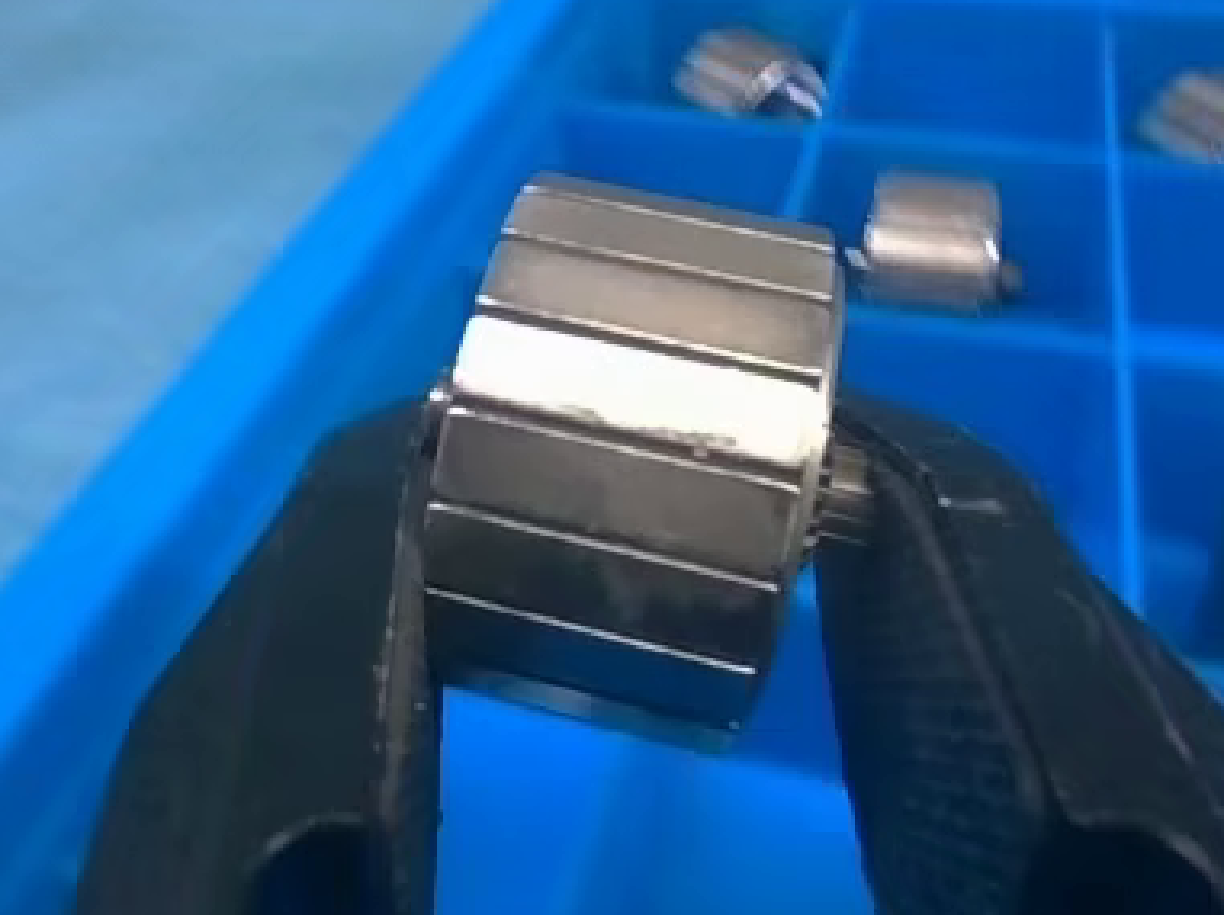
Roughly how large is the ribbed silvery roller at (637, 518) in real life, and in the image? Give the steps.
True size ≈ 3.7 cm
Edge pixels: (598, 711), (701, 208)
Size in pixels = √((701 − 598)² + (711 − 208)²) = 513 px
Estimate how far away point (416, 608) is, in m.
0.070
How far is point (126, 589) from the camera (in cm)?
13.0
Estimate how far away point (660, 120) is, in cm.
22.9
